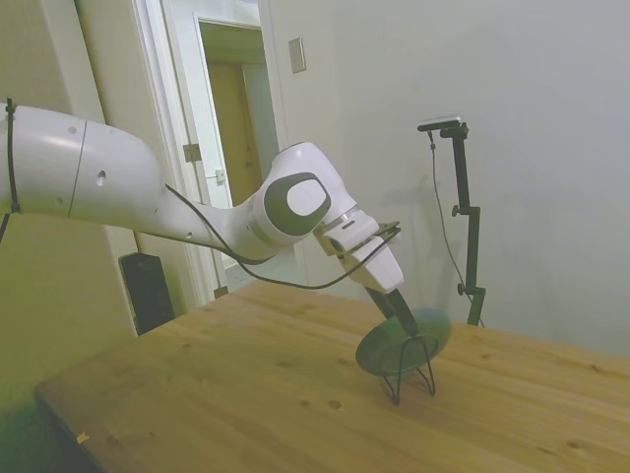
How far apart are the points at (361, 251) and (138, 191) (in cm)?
29.5
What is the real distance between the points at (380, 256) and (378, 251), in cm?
0.7
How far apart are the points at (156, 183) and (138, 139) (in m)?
0.052
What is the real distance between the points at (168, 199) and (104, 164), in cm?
13.3
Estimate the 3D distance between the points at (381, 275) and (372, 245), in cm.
4.3
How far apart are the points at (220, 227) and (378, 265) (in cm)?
24.3
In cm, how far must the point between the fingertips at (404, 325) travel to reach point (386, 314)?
4.2
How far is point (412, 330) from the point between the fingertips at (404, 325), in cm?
4.4
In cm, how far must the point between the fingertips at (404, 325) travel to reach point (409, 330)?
4.5
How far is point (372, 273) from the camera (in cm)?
53.9
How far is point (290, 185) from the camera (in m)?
0.523
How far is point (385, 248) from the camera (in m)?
0.545
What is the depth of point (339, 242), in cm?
55.3
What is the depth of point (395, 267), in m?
0.544
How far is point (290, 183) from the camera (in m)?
0.526
